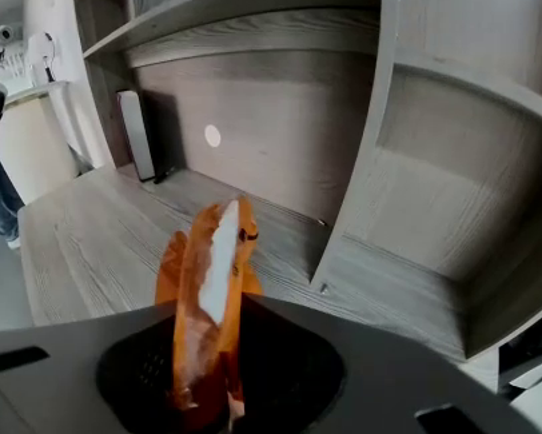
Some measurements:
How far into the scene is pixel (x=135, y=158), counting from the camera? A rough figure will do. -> That's 0.40 meters.
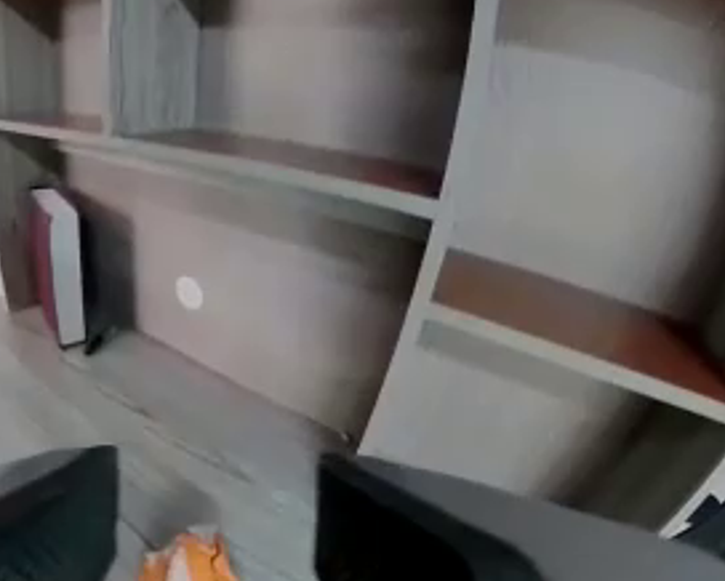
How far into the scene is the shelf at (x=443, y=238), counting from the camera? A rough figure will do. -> That's 0.27 meters.
